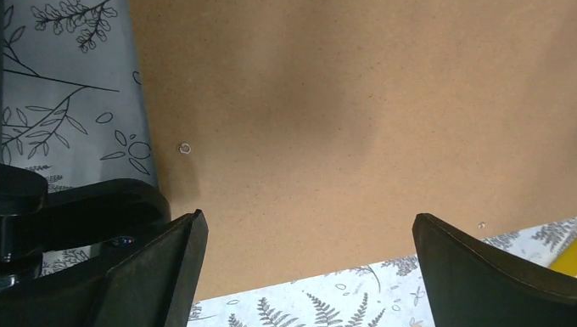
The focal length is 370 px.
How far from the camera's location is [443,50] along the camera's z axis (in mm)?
163

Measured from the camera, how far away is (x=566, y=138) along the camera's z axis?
0.215 metres

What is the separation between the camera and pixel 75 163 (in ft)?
0.480

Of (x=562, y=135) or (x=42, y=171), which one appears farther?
(x=562, y=135)

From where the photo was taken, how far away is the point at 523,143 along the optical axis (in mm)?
206

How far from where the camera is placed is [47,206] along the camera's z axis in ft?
0.377

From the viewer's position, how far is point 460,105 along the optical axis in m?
0.180

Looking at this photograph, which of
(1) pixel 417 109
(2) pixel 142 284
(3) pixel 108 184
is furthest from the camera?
(1) pixel 417 109

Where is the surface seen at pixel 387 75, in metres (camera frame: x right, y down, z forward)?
(0.045, -0.039, 0.161)

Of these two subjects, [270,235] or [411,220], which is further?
[411,220]

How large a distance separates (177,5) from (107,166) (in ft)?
0.224

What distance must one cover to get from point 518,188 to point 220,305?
0.198 metres

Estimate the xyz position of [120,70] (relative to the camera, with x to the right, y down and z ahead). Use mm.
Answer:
(-59, -33, 134)

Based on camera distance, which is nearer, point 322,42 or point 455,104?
point 322,42

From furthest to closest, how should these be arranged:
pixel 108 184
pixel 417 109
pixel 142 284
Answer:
pixel 417 109
pixel 108 184
pixel 142 284

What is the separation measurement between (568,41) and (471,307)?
168 millimetres

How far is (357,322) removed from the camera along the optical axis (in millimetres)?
250

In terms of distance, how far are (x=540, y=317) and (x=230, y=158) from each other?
12.4 cm

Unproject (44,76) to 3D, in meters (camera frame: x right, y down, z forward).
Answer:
(-0.083, -0.029, 0.130)

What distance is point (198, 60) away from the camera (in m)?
0.138

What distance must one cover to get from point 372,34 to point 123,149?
0.363 feet

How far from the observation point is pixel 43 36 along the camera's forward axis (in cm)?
12.5

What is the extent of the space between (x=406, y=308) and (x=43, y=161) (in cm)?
23.9
